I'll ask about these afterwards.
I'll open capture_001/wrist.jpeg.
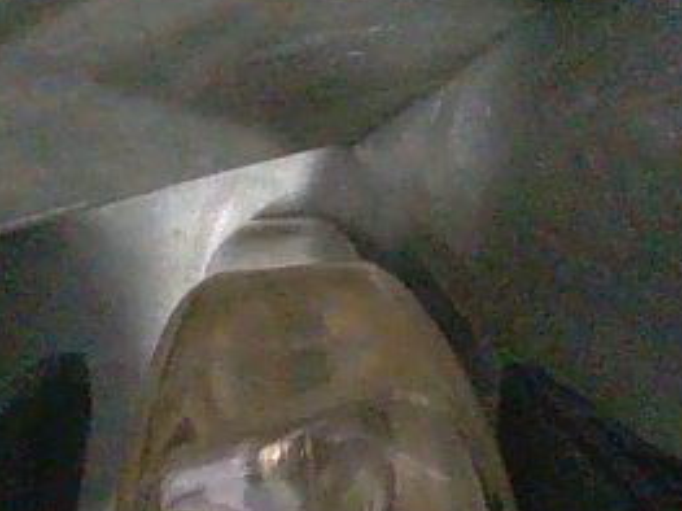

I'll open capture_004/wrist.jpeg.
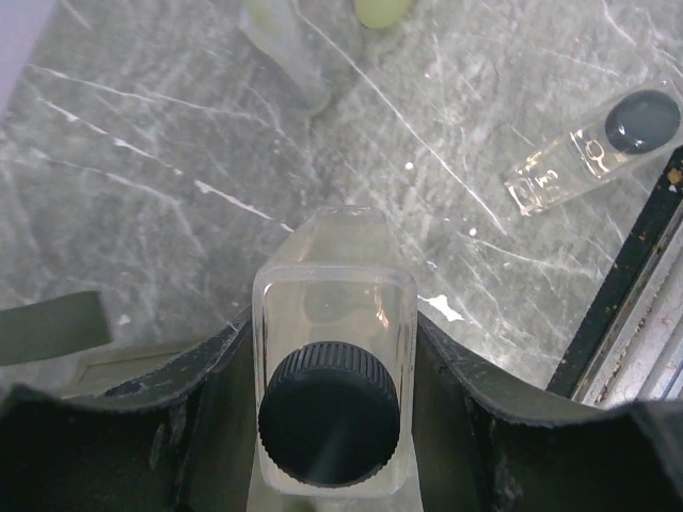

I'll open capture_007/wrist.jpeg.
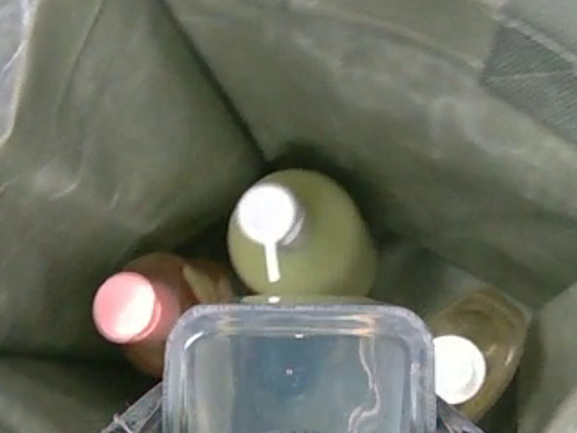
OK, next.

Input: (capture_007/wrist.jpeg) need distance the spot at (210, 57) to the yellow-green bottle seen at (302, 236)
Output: 101 mm
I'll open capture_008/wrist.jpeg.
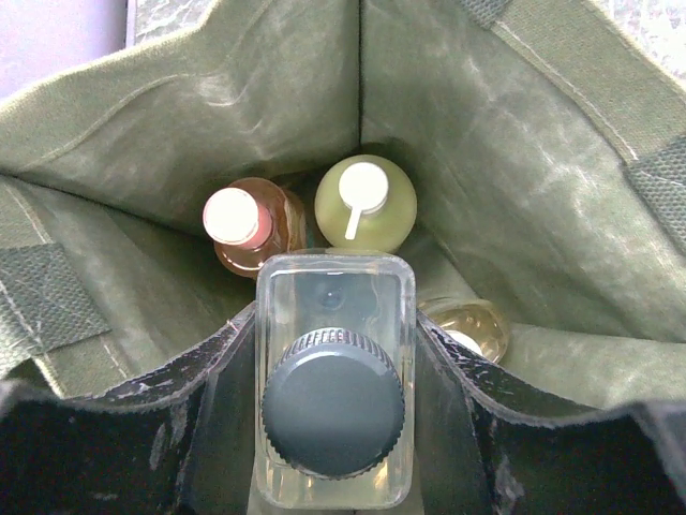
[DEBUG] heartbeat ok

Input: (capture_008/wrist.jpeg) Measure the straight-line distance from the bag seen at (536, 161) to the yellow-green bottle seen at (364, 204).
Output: 102 mm
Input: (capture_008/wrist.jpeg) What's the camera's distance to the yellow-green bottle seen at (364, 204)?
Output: 257 mm
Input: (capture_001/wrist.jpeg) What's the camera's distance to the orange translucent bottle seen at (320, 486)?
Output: 107 mm
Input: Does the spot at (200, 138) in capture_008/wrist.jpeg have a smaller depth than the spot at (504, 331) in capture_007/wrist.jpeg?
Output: yes
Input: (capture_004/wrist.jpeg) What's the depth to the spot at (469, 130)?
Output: 431 mm
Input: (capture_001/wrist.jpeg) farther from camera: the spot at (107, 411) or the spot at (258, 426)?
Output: the spot at (107, 411)
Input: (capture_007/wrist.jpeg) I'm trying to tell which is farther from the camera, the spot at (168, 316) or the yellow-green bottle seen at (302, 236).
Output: the yellow-green bottle seen at (302, 236)
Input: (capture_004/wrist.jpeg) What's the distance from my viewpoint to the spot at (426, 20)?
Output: 442 mm
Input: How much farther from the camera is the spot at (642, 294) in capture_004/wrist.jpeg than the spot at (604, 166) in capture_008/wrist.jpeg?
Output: 244 mm
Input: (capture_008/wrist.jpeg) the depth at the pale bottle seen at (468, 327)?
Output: 269 mm
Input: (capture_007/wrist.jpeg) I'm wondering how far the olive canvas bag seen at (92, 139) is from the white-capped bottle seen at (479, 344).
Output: 198 mm
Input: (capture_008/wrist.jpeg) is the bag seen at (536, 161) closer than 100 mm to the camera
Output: no
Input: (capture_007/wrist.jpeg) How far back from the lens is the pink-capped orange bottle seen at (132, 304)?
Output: 319 mm
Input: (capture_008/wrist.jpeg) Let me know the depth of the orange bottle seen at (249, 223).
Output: 222 mm
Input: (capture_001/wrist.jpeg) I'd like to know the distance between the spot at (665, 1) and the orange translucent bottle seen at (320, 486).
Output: 58 mm
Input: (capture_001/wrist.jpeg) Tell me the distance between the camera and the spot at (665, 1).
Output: 85 mm
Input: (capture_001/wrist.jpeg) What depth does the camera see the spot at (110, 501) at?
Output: 260 mm
